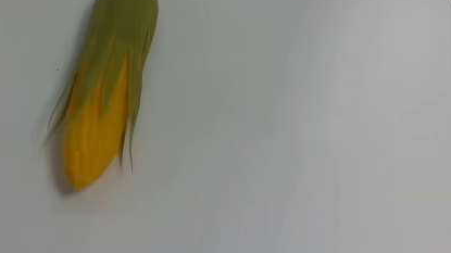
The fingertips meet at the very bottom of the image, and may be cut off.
| the corn near column 104, row 77 approach-axis distance ahead of gripper | 29.4 cm |
| the corn near column 104, row 77 lateral displacement from the jaws | left 5.5 cm |
